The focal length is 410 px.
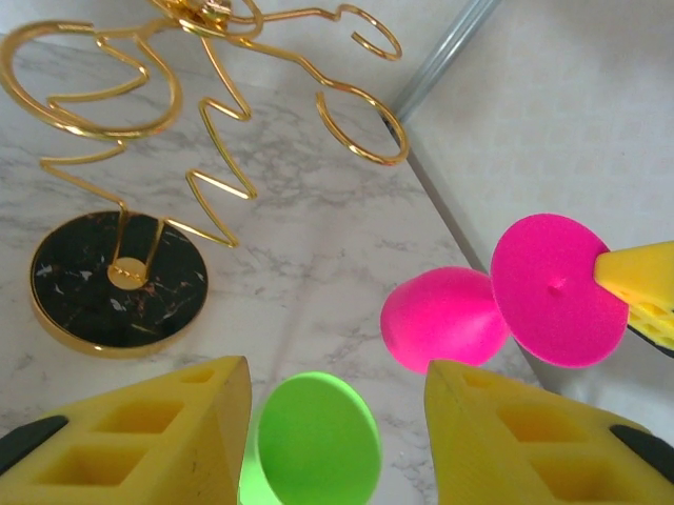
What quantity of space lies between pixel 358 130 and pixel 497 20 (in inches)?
12.22

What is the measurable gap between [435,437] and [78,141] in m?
0.524

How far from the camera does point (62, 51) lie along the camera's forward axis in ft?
1.759

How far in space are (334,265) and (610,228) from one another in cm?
41.7

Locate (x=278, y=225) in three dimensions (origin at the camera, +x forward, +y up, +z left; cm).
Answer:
(55.4, 3.4, 7.6)

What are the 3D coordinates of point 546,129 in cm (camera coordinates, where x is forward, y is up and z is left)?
(67.4, 19.9, -34.7)

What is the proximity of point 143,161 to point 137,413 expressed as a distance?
0.493m

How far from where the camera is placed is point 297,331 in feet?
1.553

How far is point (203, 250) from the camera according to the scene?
1.546 ft

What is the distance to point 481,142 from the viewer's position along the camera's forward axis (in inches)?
30.25

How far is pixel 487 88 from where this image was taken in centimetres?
75.3

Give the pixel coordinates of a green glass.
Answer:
(317, 443)

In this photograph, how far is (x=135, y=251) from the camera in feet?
1.330

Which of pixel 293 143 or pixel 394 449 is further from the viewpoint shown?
pixel 293 143

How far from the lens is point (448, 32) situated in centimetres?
77.4

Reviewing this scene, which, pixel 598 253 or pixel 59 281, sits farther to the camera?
pixel 59 281

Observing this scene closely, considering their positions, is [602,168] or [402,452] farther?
[602,168]

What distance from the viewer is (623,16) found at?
0.579 metres
